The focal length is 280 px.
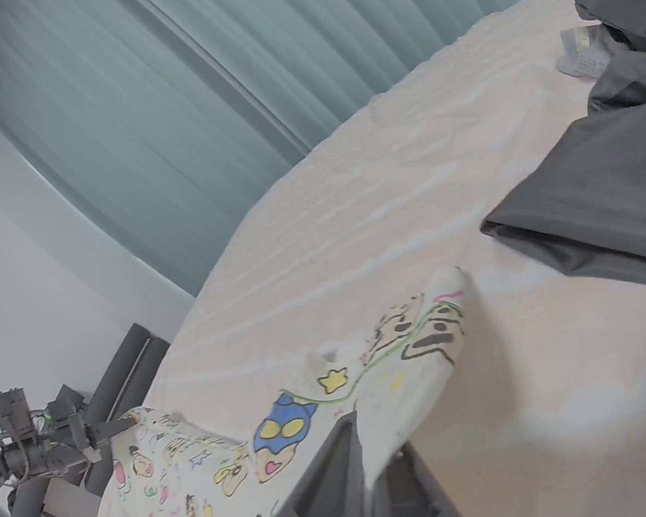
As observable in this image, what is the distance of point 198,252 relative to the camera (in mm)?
1966

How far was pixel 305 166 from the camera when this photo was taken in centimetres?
92.5

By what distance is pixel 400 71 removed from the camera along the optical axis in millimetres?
1007

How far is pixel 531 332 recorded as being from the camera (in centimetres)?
10.3

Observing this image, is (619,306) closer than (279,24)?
Yes

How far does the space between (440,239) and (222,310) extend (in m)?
0.469

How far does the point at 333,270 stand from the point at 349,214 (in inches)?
3.77

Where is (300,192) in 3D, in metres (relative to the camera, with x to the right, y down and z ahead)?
(-0.058, -0.163, 0.702)

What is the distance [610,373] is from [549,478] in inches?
1.74

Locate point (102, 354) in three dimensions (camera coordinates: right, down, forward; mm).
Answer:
(-1593, 659, 1713)

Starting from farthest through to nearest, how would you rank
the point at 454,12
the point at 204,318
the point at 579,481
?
the point at 454,12 → the point at 204,318 → the point at 579,481

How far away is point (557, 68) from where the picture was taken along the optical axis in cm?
18.9

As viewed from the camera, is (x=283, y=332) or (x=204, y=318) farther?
(x=204, y=318)

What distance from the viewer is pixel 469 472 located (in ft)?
0.285

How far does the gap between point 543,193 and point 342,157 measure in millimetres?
534

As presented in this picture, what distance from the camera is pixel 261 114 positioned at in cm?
124.2

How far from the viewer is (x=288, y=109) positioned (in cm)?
120.7

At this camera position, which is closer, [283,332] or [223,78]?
[283,332]

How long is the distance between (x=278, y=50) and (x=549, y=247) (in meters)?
1.306

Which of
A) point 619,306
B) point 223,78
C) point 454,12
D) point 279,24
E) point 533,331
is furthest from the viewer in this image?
point 223,78

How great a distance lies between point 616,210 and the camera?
0.075 meters

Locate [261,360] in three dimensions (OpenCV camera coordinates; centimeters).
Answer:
(-6.8, 10.9, 29.5)

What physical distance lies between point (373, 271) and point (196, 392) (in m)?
0.339
